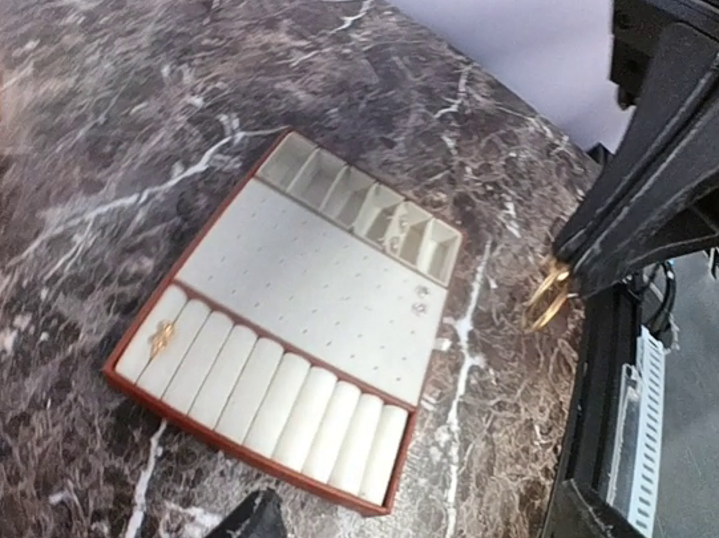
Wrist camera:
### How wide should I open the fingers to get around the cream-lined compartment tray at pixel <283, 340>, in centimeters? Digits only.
15.0

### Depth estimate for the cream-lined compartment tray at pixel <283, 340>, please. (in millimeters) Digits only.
228

